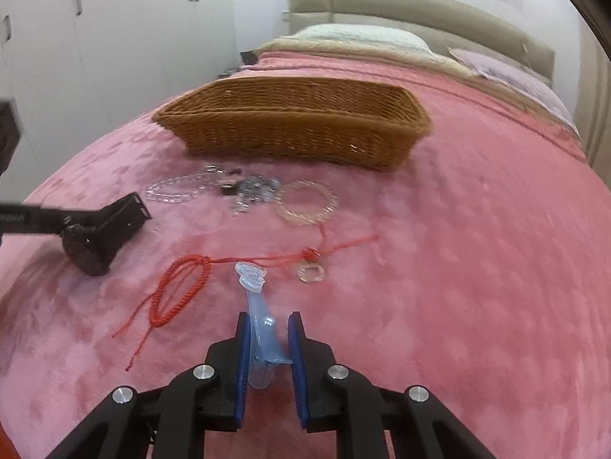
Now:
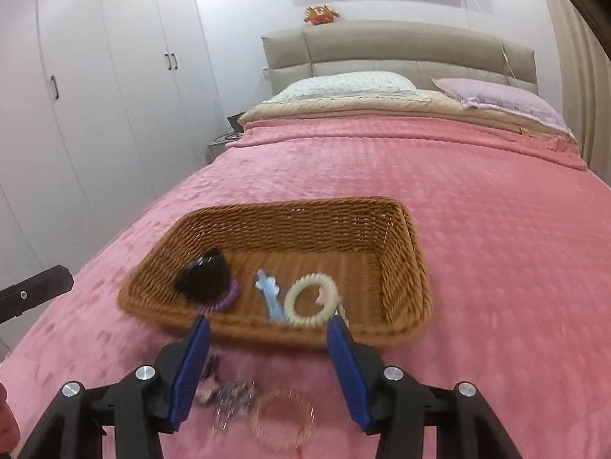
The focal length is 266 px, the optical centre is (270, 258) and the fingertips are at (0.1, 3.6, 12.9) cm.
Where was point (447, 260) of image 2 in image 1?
[446, 146]
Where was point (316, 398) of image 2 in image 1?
[337, 191]
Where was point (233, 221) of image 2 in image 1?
[259, 88]
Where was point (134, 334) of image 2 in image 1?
[155, 163]
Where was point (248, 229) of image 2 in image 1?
[273, 94]
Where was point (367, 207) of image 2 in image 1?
[377, 89]
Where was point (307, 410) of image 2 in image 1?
[328, 198]
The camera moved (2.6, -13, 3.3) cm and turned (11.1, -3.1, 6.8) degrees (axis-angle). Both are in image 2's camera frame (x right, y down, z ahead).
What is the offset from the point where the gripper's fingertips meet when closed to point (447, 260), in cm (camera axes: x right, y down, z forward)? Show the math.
In image 1: (446, 146)
Lens distortion: too large to triangulate
Depth ≈ 26.8 cm
Right of the camera ≈ 21.4 cm
Down from the camera ≈ 0.2 cm
From the fingertips = (right, down, depth) − fingertips = (21.4, 0.2, 26.8) − (0.1, 3.6, 12.9) = (21.3, -3.4, 13.9) cm
Between the fingers? no
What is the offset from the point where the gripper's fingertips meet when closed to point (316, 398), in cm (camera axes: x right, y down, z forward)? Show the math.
In image 1: (337, 191)
Lens distortion: too large to triangulate
Depth ≈ 18.4 cm
Right of the camera ≈ 3.6 cm
Down from the camera ≈ 10.9 cm
From the fingertips = (right, down, depth) − fingertips = (3.6, 10.9, 18.4) − (0.1, 3.6, 12.9) = (3.5, 7.3, 5.5) cm
Between the fingers? no
